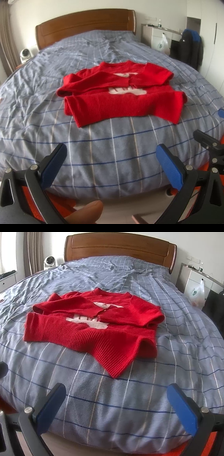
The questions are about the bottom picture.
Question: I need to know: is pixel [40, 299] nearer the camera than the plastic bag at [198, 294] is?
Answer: Yes

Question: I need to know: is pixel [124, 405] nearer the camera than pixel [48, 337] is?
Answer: Yes

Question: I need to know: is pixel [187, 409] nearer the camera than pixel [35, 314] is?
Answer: Yes

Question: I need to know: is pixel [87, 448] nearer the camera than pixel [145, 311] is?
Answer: Yes

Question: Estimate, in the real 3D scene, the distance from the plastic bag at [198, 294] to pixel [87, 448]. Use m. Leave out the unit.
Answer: 1.808

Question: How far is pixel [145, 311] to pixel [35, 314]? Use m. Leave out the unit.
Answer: 0.317

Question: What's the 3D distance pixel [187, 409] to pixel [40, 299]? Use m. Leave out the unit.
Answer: 0.595

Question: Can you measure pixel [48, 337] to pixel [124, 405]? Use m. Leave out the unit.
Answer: 0.220

